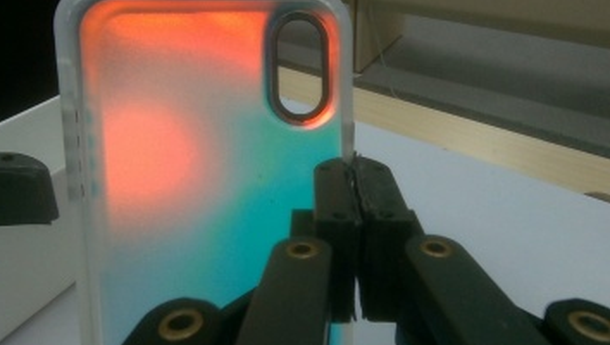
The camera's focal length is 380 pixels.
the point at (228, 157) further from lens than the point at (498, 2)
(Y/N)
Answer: N
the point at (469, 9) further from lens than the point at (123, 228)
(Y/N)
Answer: Y
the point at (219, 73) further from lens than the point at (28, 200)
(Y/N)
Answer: N
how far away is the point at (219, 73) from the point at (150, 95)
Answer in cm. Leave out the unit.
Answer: 1.8
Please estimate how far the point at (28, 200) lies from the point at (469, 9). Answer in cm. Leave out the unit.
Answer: 175.3
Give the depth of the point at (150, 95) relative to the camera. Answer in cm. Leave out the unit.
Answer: 9.4
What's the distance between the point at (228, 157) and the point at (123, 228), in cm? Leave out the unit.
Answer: 3.2
